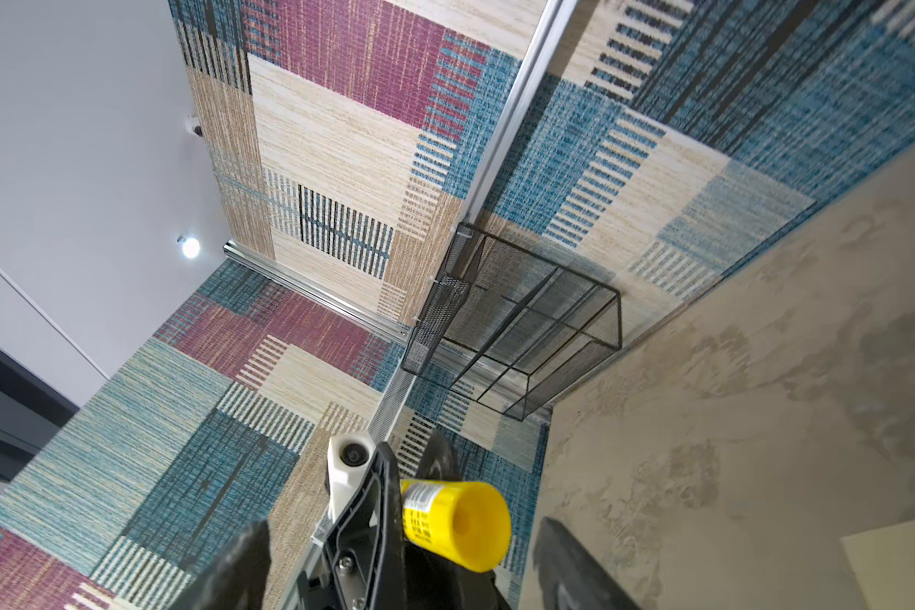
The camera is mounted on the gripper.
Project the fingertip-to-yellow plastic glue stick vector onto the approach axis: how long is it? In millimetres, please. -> about 25 millimeters
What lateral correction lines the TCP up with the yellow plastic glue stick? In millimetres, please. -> right: 19 millimeters
